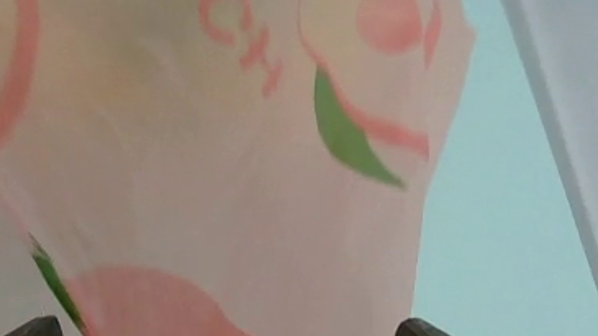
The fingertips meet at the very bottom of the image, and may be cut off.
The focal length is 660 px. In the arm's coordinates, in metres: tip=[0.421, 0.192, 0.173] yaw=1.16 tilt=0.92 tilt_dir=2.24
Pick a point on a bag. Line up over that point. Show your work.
Bag: pixel (189, 64)
Spot straight below the gripper: (32, 249)
Error right in the picture ≈ 0.077 m
Error up in the picture ≈ 0.083 m
Picture right, in the arm's axes = (cos(yaw), sin(yaw)) = (cos(1.16), sin(1.16)) = (0.399, 0.917)
Picture up, in the arm's axes = (-sin(yaw), cos(yaw)) = (-0.917, 0.399)
Move = error right × picture right + error up × picture up = 0.077 × (0.399, 0.917) + 0.083 × (-0.917, 0.399) = (-0.045, 0.104) m
New position = tip + move = (0.421, 0.192) + (-0.045, 0.104) = (0.376, 0.296) m
Distance to move = √((-0.045)² + 0.104²) = 0.113 m
Lined up already (within 0.02 m)? 0.113 ≥ 0.02, so no
